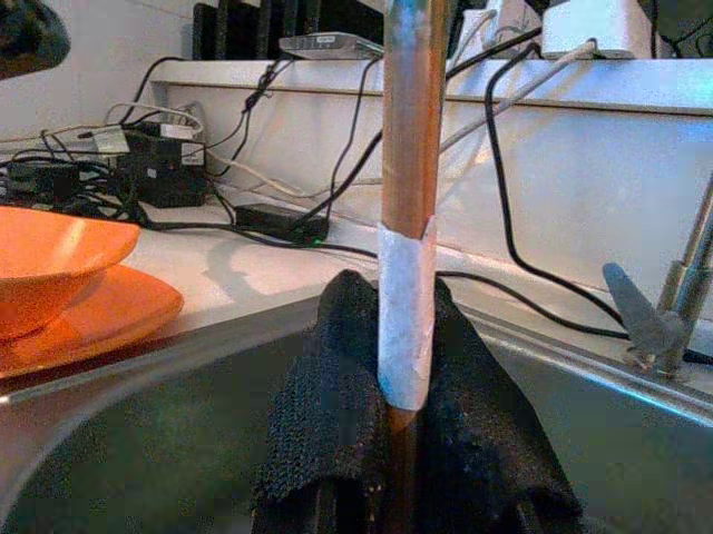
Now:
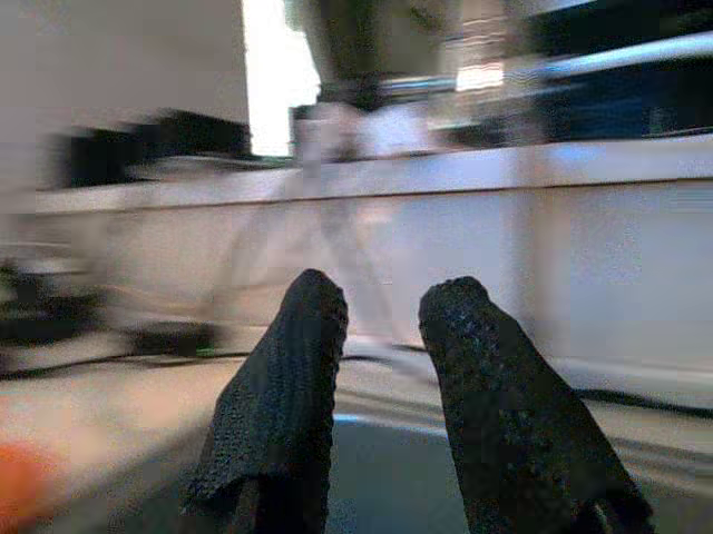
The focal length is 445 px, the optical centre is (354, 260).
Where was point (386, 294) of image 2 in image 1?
[519, 218]
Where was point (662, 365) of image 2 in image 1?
out of view
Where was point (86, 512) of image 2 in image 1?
[208, 349]
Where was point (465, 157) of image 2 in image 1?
[671, 68]
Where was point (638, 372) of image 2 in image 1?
out of view
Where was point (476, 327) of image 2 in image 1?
on the gripper
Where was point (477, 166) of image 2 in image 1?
[685, 81]
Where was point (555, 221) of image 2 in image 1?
out of view
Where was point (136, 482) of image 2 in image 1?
[251, 337]
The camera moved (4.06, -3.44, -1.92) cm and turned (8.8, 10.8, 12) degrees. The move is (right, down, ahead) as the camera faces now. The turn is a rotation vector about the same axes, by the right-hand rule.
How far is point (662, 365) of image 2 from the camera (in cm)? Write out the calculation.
Match in image 1: out of view, so can't triangulate
Estimated depth ≈ 38.2 cm
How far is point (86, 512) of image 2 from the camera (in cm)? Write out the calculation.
Match in image 1: (208, 349)
Lens distortion: small
Without the rotation = (208, 349) rotated by (-8.8, -10.8, -12) degrees = (131, 476)
Disparity in x = 131 − 86 = 45 px
Pixels from centre = 131 − 354 = -223 px
Depth = (focal length × move right − pixels from centre × move ahead) ÷ disparity = (445 × 4.06 − (-223) × (-1.92)) ÷ 45 = (1806.7 − 428.16) ÷ 45 = 1378.54 ÷ 45 = 30.6 cm
